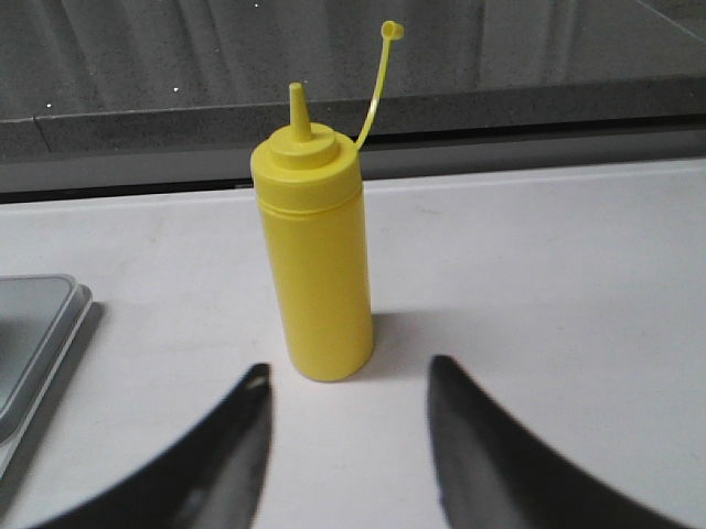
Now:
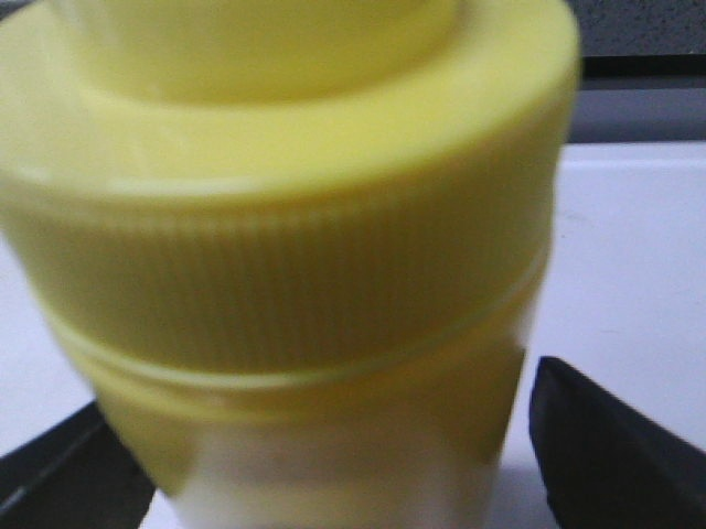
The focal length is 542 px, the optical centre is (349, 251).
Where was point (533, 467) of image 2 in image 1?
[404, 314]
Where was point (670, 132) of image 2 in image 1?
[490, 167]
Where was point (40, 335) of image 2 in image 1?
[161, 286]
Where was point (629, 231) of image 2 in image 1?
[460, 218]
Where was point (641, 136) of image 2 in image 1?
[475, 169]
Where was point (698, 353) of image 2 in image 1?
[481, 267]
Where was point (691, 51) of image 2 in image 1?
[486, 125]
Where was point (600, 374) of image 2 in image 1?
[436, 278]
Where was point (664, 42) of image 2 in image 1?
[472, 122]
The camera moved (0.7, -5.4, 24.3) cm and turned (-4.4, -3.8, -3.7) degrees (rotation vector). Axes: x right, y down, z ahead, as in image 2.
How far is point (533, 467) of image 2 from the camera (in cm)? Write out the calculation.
In image 1: (404, 314)
Lens distortion: small
With the camera's turn undone = (404, 314) rotated by (4.4, 3.8, 3.7) degrees = (437, 277)
Shift in y = 277 - 467 = -190 px
Pixels from centre = 277 - 251 = 26 px
Depth = (focal length · move down - pixels from centre · move ahead) / shift = (542 · (-5.4) - 26 · 24.3) / (-190) = (-2926.8 - 631.8) / (-190) = -3558.6 / (-190) = 18.7 cm
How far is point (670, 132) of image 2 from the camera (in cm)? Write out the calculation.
In image 1: (490, 167)
Lens distortion: small
With the camera's turn undone = (490, 167) rotated by (4.4, 3.8, 3.7) degrees = (538, 132)
Shift in x = 538 - 670 = -132 px
Pixels from centre = 538 - 349 = 189 px
Depth = (focal length · move right - pixels from centre · move ahead) / shift = (542 · 0.7 - 189 · 24.3) / (-132) = (379.4 - 4592.7) / (-132) = -4213.3 / (-132) = 31.9 cm
